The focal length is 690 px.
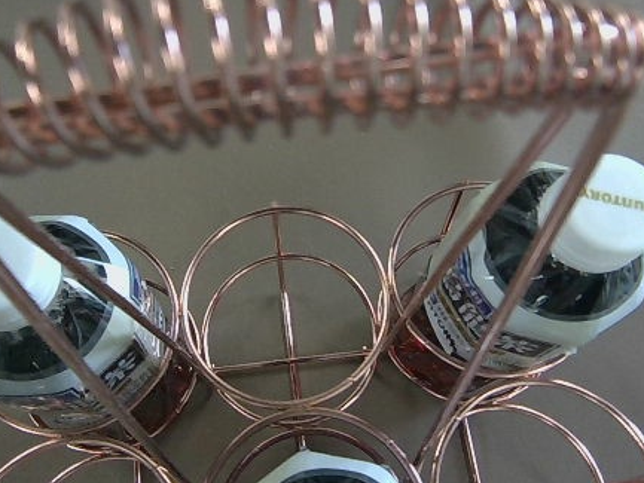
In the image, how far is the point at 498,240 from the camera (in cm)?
22.6

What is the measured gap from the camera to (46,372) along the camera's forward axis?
209 millimetres

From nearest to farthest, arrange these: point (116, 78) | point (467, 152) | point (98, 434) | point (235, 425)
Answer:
point (116, 78) < point (98, 434) < point (235, 425) < point (467, 152)

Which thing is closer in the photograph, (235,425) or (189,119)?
(189,119)

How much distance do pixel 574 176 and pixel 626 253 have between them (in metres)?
0.099

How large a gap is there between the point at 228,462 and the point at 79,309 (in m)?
0.187

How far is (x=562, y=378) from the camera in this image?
0.390m

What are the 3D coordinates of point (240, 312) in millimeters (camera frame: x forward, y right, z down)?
(404, -48, 42)

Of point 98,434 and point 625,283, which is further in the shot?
point 98,434

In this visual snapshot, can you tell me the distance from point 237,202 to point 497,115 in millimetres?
181

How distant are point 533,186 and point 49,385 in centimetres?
16.5

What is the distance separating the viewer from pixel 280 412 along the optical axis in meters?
0.363

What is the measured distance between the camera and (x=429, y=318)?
294 mm

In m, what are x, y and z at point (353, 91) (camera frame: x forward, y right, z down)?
(0.080, 0.004, -0.017)

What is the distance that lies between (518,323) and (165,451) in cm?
22.2

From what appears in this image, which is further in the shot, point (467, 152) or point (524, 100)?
point (467, 152)

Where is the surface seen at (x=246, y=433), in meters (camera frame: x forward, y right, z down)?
(0.351, -0.038, 0.097)

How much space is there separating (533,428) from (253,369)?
0.156m

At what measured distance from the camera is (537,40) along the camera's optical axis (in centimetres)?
8.1

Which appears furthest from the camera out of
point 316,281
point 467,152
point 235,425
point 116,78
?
point 467,152

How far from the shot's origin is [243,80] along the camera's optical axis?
7.9cm

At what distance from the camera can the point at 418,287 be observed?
36.9cm

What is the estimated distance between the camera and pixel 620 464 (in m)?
0.372
